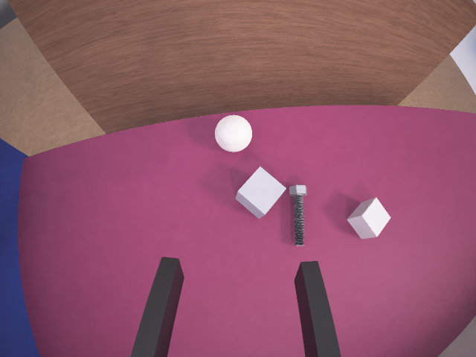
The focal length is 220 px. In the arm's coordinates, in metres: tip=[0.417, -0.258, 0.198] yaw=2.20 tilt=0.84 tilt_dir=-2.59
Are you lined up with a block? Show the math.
Block: pixel (259, 193)
Spot straight below the gripper: (228, 255)
Error right in the image ≈ 0.037 m
Error up in the image ≈ 0.083 m
Image right, in the arm's axes = (cos(yaw), sin(yaw)) = (cos(2.20), sin(2.20)) = (-0.589, 0.808)
Image up, in the arm's axes = (-sin(yaw), cos(yaw)) = (-0.808, -0.589)
Move = error right · image right + error up · image up = 0.037 · (-0.589, 0.808) + 0.083 · (-0.808, -0.589) = (-0.089, -0.019) m
Target = tip + move = (0.417, -0.258) + (-0.089, -0.019) = (0.328, -0.277) m
Distance to move = √((-0.089)² + (-0.019)²) = 0.091 m
Lined up (within 0.02 m)? 0.091 ≥ 0.02, so no
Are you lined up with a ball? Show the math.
Ball: pixel (233, 133)
Spot straight below the gripper: (228, 255)
Error right in the image ≈ 0.000 m
Error up in the image ≈ 0.166 m
Image right, in the arm's axes = (cos(yaw), sin(yaw)) = (cos(2.20), sin(2.20)) = (-0.589, 0.808)
Image up, in the arm's axes = (-sin(yaw), cos(yaw)) = (-0.808, -0.589)
Move = error right · image right + error up · image up = 0.000 · (-0.589, 0.808) + 0.166 · (-0.808, -0.589) = (-0.134, -0.098) m
Target = tip + move = (0.417, -0.258) + (-0.134, -0.098) = (0.283, -0.356) m
Distance to move = √((-0.134)² + (-0.098)²) = 0.166 m
Lined up (within 0.02 m)? 0.166 ≥ 0.02, so no
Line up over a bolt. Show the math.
Bolt: pixel (298, 213)
Spot straight below the gripper: (228, 255)
Error right in the image ≈ 0.100 m
Error up in the image ≈ 0.063 m
Image right, in the arm's axes = (cos(yaw), sin(yaw)) = (cos(2.20), sin(2.20)) = (-0.589, 0.808)
Image up, in the arm's axes = (-sin(yaw), cos(yaw)) = (-0.808, -0.589)
Move = error right · image right + error up · image up = 0.100 · (-0.589, 0.808) + 0.063 · (-0.808, -0.589) = (-0.110, 0.044) m
Target = tip + move = (0.417, -0.258) + (-0.110, 0.044) = (0.307, -0.214) m
Distance to move = √((-0.110)² + 0.044²) = 0.118 m
Lined up before the move (within 0.02 m)? 0.118 ≥ 0.02, so no
